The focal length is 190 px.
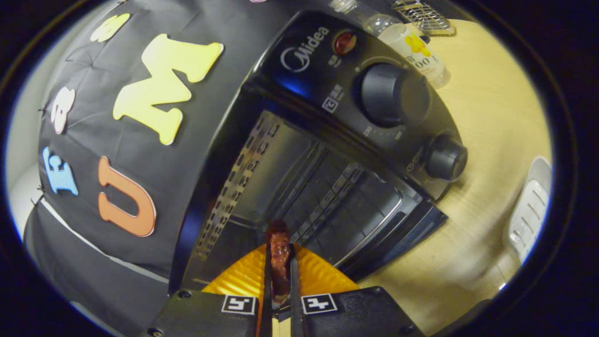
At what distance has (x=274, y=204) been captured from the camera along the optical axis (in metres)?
0.463

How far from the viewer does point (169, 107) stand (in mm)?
400

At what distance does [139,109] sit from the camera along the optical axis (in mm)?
369

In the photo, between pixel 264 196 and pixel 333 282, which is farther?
pixel 264 196

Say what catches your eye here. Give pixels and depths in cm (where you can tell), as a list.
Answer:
- clear bottle [403, 35]
- oven [309, 153]: 49.5 cm
- wire holder [421, 15]

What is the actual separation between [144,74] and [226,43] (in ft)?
0.927

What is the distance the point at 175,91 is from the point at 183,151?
20.4 centimetres

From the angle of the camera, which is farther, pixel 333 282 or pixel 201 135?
pixel 201 135

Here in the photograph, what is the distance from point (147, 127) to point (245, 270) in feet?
1.822

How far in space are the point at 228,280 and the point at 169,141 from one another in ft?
1.665

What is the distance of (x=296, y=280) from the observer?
86 mm

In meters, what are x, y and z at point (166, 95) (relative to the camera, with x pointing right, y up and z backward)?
(-0.369, 0.248, -0.384)

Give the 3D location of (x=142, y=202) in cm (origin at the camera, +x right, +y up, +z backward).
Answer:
(-53.8, -13.0, -45.2)

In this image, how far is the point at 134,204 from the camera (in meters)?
0.445

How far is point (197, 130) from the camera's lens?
0.439 metres

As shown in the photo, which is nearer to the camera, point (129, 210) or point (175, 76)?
point (175, 76)

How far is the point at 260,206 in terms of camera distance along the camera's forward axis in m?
0.460

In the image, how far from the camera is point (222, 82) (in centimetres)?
41.0
